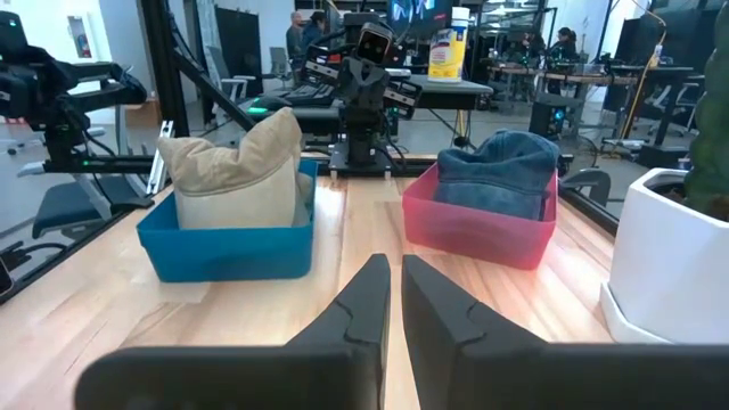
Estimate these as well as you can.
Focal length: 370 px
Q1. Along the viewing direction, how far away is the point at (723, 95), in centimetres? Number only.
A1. 26.0

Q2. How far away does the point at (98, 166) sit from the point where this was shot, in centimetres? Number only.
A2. 75.4

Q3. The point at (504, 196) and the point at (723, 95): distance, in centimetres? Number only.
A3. 23.7

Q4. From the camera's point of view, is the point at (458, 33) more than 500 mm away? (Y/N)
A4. Y

